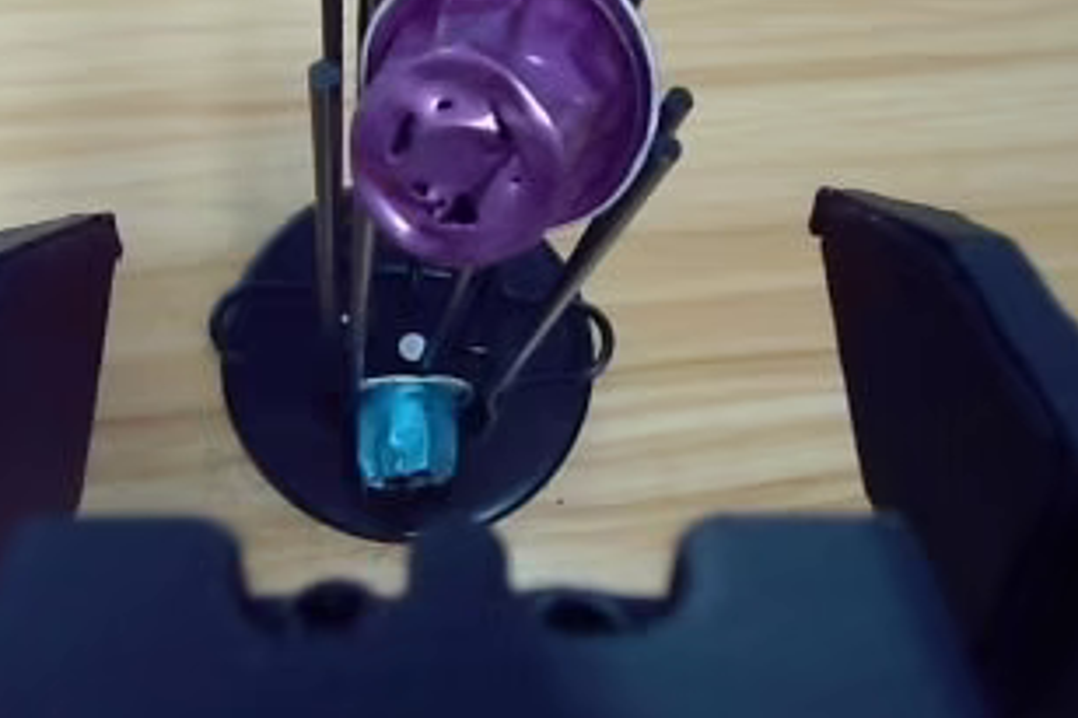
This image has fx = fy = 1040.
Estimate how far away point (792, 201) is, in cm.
35.0
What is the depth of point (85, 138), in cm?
32.7
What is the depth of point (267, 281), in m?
0.31
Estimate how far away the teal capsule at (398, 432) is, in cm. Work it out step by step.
Real span ≈ 2.4 cm
Endpoints: (358, 432), (460, 432)
Apparent span = 460 - 358 = 102 px
Distance from the camera = focal length × real span / apparent span = 1040 × 2.4 / 102 = 24.5 cm
